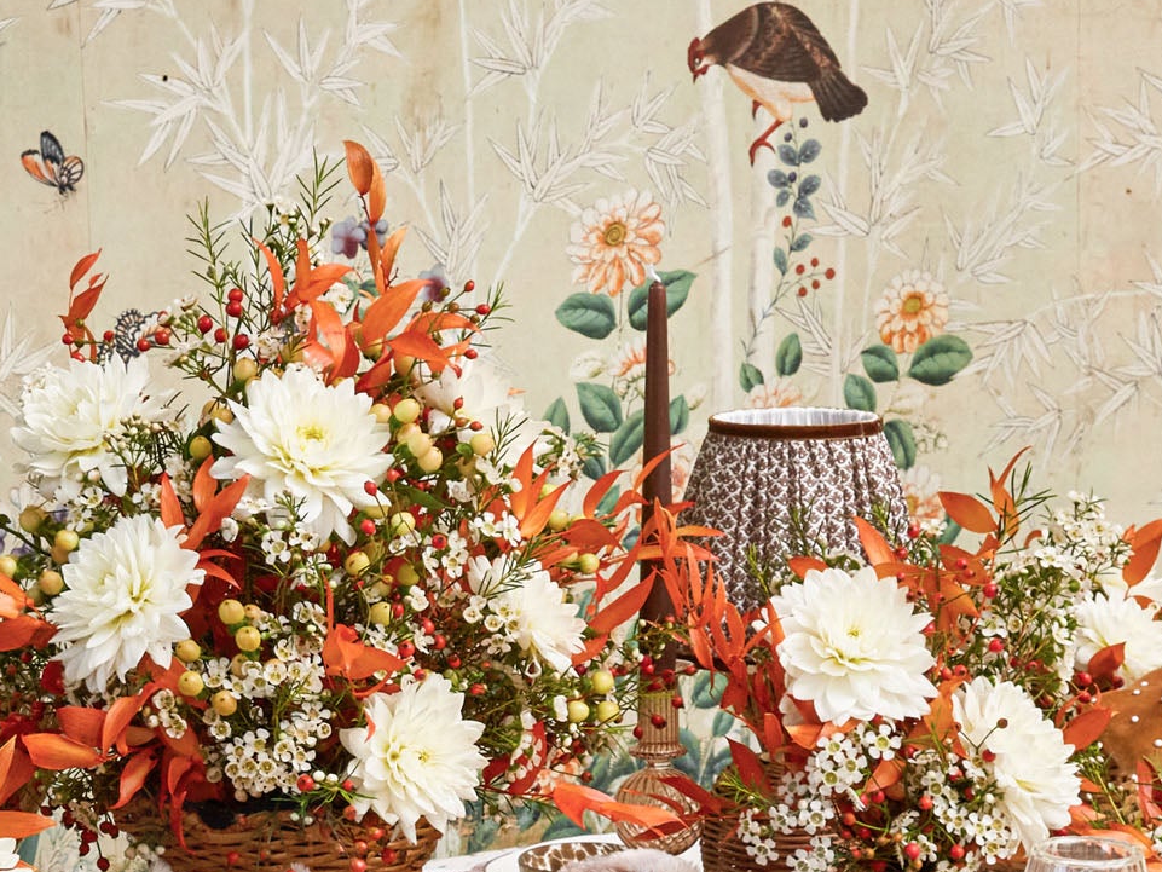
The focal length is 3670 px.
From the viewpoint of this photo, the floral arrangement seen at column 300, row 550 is 2.01 m away.
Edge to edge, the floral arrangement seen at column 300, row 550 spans 0.38 m.
